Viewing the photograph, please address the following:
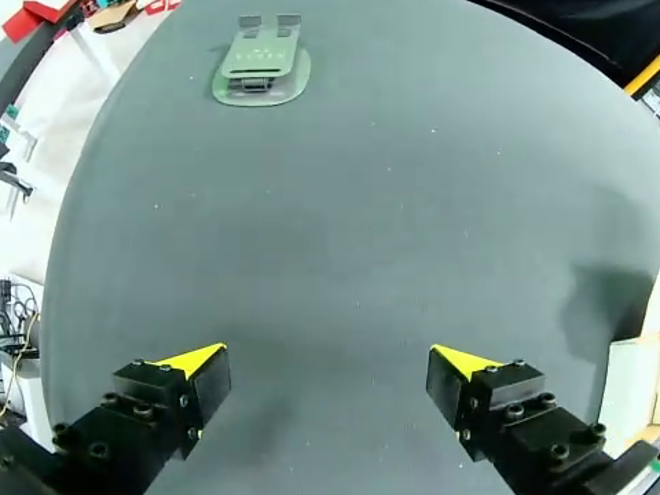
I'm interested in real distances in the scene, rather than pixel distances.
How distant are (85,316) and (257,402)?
0.488 feet

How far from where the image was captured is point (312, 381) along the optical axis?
16.2 cm

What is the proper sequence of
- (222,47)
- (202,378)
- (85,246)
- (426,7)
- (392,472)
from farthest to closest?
(426,7), (222,47), (85,246), (392,472), (202,378)

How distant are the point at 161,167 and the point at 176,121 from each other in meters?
0.043

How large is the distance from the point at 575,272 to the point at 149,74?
44.2 cm

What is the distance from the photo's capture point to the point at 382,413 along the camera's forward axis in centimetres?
15.9

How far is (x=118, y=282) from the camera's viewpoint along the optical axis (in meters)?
0.168

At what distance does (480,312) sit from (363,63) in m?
0.224

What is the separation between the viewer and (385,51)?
0.741 ft

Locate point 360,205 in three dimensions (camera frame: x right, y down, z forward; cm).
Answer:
(2.0, -2.8, 18.8)

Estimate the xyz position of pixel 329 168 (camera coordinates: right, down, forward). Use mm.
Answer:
(0, -54, 193)

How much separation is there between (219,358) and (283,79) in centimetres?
21.4

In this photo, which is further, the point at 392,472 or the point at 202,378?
the point at 392,472

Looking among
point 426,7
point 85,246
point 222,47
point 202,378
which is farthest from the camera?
point 426,7

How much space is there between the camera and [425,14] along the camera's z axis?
0.823 ft

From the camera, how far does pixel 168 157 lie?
19.0 cm

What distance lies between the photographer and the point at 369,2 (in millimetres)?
250

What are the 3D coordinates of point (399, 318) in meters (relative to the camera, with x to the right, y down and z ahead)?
(0.043, 0.044, 0.173)

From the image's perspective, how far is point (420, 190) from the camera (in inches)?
7.61

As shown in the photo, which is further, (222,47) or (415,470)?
(222,47)

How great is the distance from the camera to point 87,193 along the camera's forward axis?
0.181 metres

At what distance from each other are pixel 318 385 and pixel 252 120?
0.627ft

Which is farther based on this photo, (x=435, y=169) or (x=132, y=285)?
(x=435, y=169)
